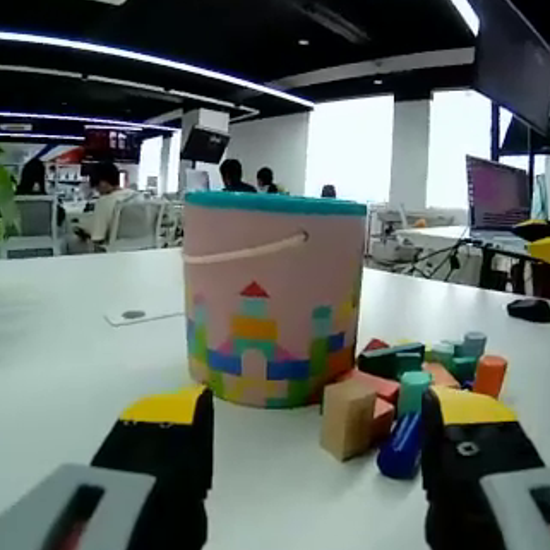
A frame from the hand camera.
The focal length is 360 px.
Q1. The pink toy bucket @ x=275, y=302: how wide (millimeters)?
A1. 171mm or so.

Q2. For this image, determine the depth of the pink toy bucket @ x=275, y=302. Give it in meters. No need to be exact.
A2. Estimated at 0.31m.

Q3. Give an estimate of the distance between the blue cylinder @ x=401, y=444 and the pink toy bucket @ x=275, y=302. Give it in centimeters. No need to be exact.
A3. The distance is about 16cm.

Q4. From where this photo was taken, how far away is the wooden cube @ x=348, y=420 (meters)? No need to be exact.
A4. Approximately 0.24m.

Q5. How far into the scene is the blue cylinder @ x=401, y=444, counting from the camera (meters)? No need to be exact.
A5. It's about 0.23m away.

